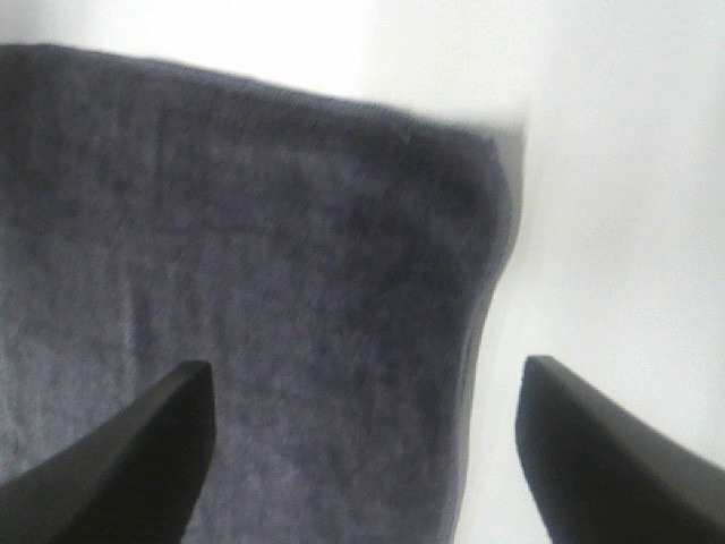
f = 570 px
Q: Give an estimate of the distance between the spot at pixel x=654, y=311 and the spot at pixel x=670, y=330. I need it in cm. Reply in plain English.
A: They're about 0.9 centimetres apart.
Q: Estimate the camera's range to the spot at pixel x=670, y=330. I need it in cm. Reply in plain English.
A: 21.4 centimetres or so.
Q: What's the camera's distance to the spot at pixel x=264, y=367? I need it in cm. Reply in plain English.
A: The spot at pixel x=264, y=367 sits about 28.5 centimetres away.
Q: If I'm looking through this camera, how far away is the spot at pixel x=2, y=269? I need it in cm. Reply in plain English.
A: I'd say 34.7 centimetres.
Q: Range to the spot at pixel x=419, y=482? I need it in cm. Reply in plain English.
A: Roughly 26.4 centimetres.
Q: Estimate depth: the spot at pixel x=477, y=128. I need it in cm. Reply in plain English.
A: It's roughly 22.8 centimetres from the lens.
